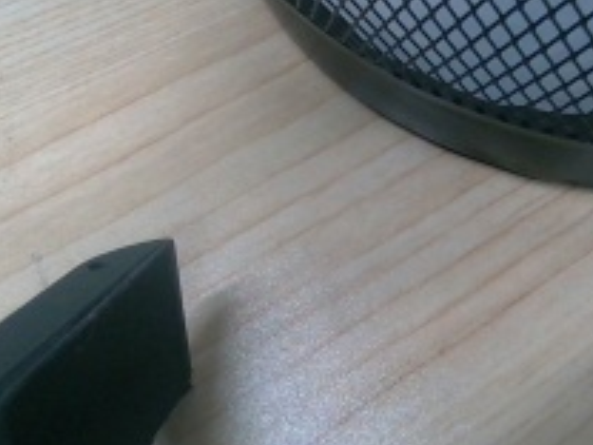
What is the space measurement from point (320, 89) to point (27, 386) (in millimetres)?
124

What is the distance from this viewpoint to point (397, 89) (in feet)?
0.494

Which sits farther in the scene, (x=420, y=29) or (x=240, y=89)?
(x=240, y=89)

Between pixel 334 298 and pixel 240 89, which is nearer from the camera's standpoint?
pixel 334 298

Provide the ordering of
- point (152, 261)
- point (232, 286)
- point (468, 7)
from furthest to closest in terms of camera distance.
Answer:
point (232, 286)
point (468, 7)
point (152, 261)

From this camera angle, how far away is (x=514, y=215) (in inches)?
5.95

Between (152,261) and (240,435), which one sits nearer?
(152,261)

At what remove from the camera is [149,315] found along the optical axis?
0.092m

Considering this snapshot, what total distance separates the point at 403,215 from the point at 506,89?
0.040m

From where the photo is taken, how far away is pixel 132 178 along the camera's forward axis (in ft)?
0.563

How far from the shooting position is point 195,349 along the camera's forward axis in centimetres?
14.6

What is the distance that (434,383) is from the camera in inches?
5.35

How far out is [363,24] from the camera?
0.149 m

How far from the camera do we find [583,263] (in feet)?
0.468

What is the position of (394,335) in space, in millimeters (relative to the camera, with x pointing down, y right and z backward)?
(26, 23, -142)

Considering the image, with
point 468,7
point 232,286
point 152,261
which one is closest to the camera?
point 152,261

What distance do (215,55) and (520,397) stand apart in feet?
0.414

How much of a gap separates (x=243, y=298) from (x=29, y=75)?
0.309 feet

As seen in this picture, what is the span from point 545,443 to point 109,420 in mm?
91

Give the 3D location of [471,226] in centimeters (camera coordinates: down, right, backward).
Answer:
(0.1, 4.4, -15.2)

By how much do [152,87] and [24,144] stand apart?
0.118 feet

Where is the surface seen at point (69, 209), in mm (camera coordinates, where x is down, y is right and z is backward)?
(-3, -56, -170)

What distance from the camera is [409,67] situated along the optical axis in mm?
149
